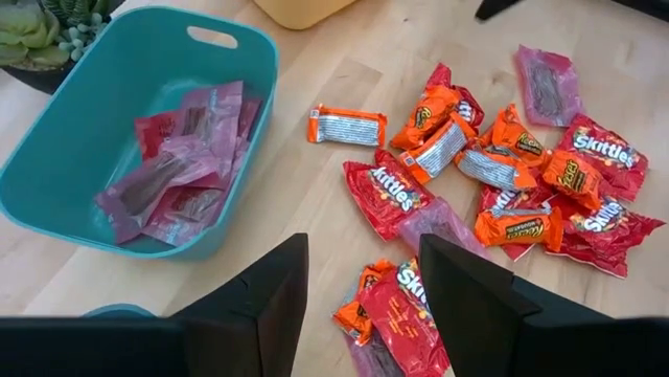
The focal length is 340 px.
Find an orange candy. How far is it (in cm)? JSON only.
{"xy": [530, 226], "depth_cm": 29.0}
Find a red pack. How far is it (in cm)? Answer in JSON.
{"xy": [389, 194], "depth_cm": 30.7}
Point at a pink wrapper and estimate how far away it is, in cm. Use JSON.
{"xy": [547, 72], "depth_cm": 39.2}
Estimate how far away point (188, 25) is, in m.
0.296
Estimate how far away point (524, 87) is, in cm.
38.6
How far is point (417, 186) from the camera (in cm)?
31.4
